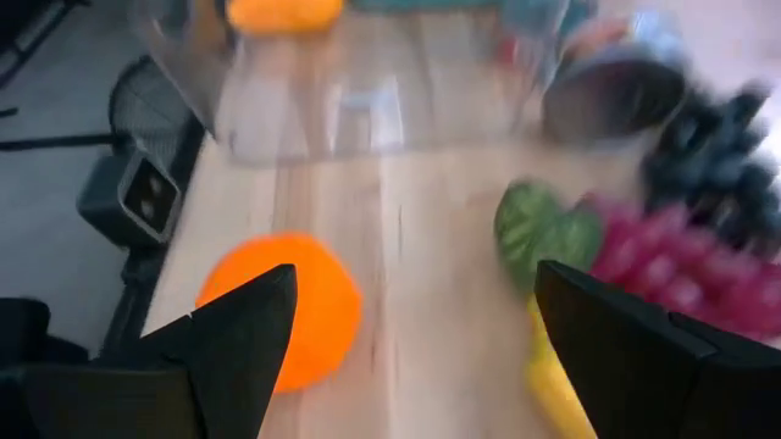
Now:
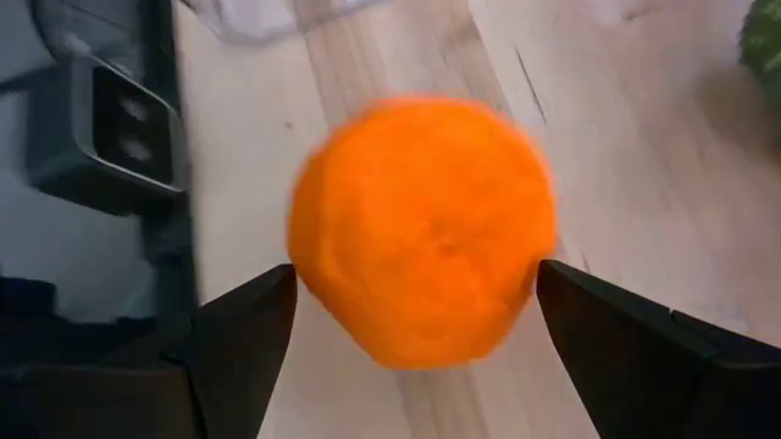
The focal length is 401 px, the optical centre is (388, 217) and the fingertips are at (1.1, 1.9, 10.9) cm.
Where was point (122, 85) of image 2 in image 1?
[155, 172]
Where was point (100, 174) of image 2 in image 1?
[122, 218]
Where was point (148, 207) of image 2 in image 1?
[137, 246]
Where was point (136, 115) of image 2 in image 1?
[155, 190]
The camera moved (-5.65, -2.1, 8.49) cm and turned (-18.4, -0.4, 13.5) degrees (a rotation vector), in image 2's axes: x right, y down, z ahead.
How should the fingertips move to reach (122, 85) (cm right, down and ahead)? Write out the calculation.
Same point in image 1: (155, 172)
Lens distortion: small, but there's too little parallax to triangulate reliably
Depth ≈ 15.0 cm
Right of the camera ≈ -10.1 cm
Down from the camera ≈ -5.0 cm
From the fingertips = (right, down, depth) - fingertips = (-10.1, -5.0, 15.0) - (1.1, 1.9, 10.9) = (-11.2, -6.9, 4.1) cm
Would closing now pinch that exact spot? no
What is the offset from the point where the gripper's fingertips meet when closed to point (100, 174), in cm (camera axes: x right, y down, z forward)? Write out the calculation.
Same point in image 1: (122, 218)
Lens distortion: small, but there's too little parallax to triangulate reliably
Depth ≈ 13.4 cm
Right of the camera = (x - centre x) * depth / focal length = (100 - 388) * 13.4 / 401 = -9.6 cm
Down from the camera = (y - centre y) * depth / focal length = (174 - 217) * 13.4 / 401 = -1.4 cm
From the fingertips = (right, down, depth) - fingertips = (-9.6, -1.4, 13.4) - (1.1, 1.9, 10.9) = (-10.7, -3.3, 2.5) cm
Would closing now pinch that exact spot? no
